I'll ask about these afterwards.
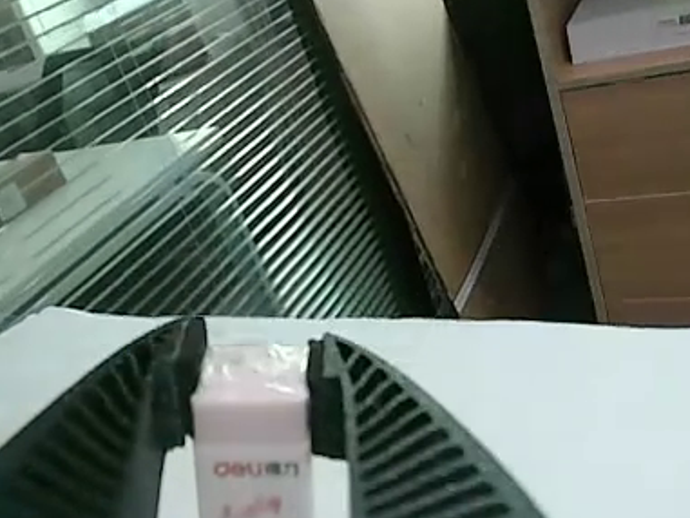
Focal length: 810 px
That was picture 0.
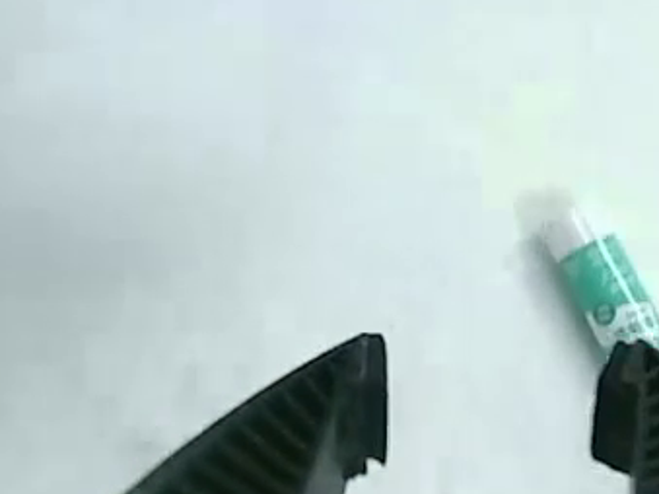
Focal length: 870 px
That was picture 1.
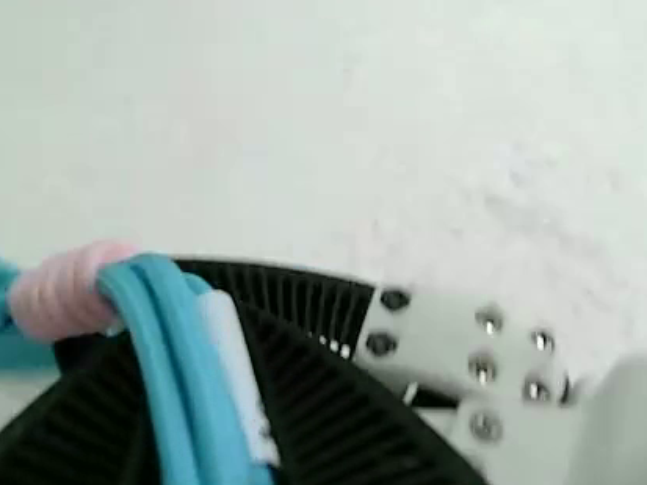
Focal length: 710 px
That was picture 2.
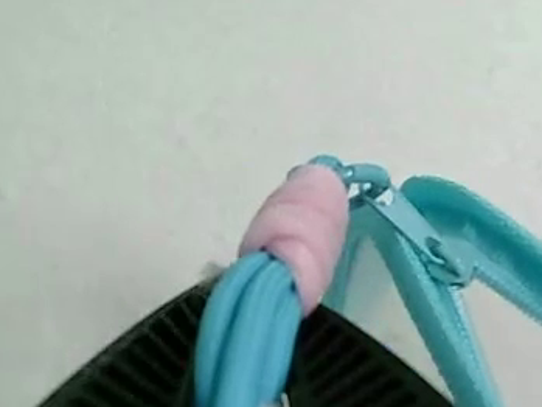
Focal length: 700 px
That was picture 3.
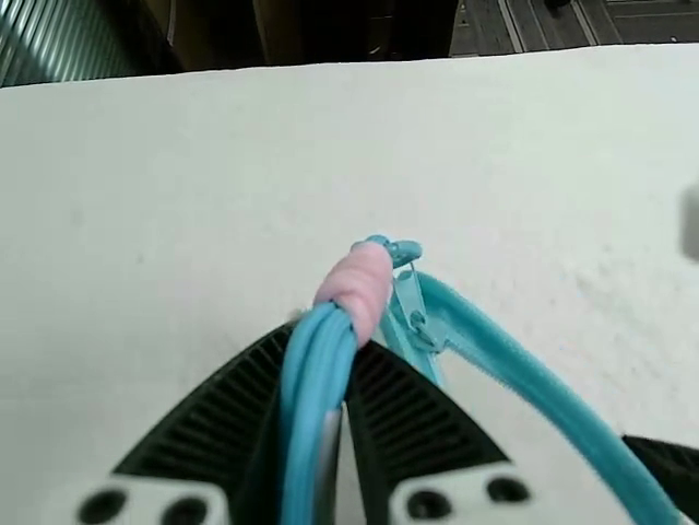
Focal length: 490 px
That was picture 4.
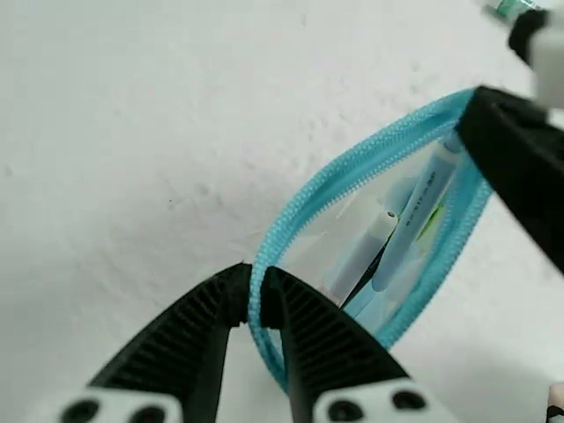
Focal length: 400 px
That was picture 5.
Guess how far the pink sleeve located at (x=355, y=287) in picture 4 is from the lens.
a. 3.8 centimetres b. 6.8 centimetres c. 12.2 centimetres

c

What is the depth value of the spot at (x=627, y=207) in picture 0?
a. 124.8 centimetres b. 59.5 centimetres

a

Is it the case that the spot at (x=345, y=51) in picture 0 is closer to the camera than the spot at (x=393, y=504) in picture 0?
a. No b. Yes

a

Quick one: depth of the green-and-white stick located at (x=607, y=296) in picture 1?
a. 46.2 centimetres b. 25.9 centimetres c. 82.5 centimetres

b

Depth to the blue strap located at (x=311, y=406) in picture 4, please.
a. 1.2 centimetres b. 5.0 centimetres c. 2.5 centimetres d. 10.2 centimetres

d

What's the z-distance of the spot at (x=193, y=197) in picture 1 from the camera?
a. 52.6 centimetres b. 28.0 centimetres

b

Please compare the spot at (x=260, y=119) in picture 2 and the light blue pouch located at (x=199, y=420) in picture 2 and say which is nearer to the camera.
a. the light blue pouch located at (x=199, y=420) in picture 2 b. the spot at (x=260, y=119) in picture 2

a

